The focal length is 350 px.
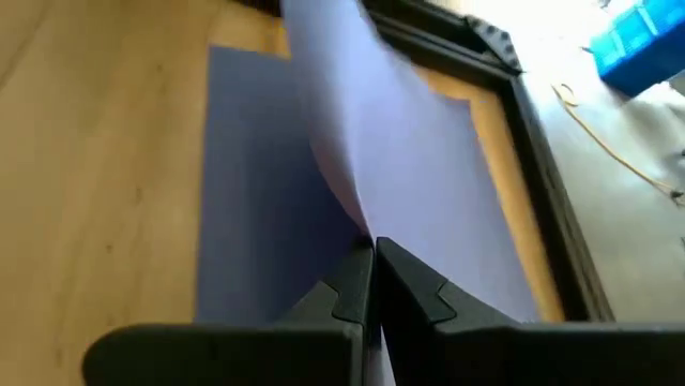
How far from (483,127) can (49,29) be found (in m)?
0.328

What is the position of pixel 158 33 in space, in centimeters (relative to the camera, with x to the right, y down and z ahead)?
(-12.1, -10.6, 22.7)

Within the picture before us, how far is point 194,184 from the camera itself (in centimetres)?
19.2

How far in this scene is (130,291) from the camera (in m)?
0.158

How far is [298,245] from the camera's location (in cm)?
19.9

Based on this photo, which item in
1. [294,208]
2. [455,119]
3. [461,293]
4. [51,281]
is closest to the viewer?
[461,293]

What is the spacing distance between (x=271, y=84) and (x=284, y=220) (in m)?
0.104

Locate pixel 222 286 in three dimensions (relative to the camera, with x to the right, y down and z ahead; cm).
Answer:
(-6.1, 4.6, 17.4)

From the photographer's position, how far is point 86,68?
0.196 m

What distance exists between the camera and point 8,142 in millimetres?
164

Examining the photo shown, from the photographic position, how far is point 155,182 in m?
0.184

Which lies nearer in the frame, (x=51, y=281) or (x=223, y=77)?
(x=51, y=281)

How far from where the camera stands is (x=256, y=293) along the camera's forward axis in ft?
0.585

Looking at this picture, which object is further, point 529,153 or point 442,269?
point 529,153

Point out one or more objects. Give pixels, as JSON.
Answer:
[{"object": "blue sheet", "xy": [362, 227]}]

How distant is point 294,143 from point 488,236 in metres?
0.160

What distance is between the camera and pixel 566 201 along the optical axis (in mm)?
301

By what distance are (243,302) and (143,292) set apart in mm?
46
